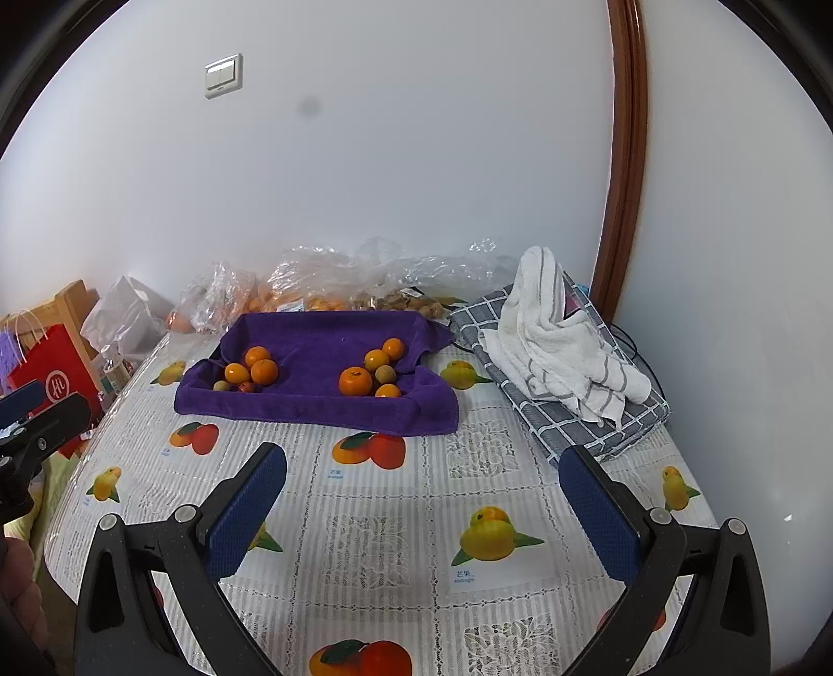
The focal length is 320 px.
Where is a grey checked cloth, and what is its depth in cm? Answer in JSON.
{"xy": [553, 426], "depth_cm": 34.1}
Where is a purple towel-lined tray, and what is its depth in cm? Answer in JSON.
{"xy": [313, 346], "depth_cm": 50.0}
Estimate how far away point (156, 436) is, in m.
0.33
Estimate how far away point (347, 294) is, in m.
0.56
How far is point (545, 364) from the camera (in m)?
0.38
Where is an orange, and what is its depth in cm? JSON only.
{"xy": [354, 384], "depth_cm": 39.4}
